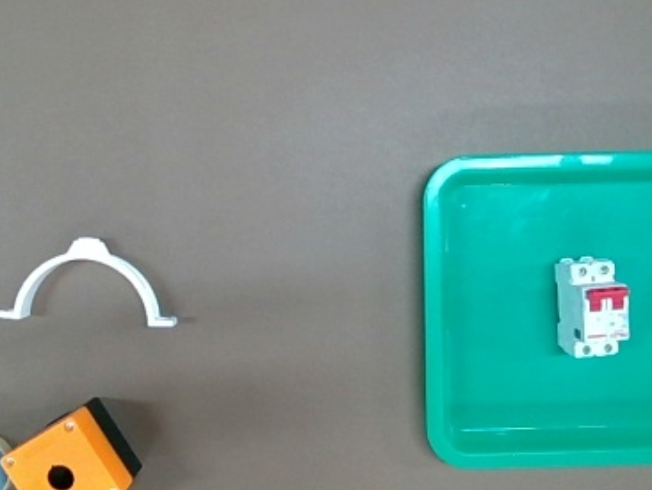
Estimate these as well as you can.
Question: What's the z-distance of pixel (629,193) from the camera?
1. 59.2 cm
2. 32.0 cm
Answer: 1. 59.2 cm

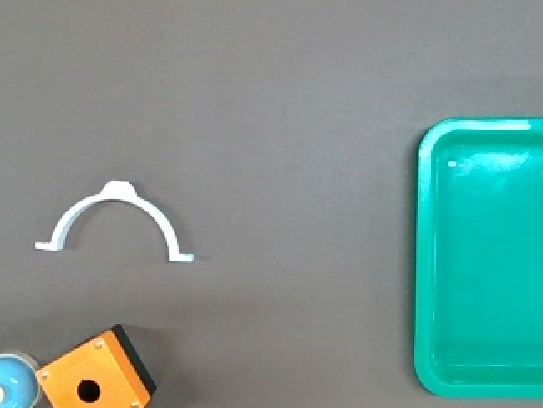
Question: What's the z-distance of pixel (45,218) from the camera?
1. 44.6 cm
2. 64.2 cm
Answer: 2. 64.2 cm

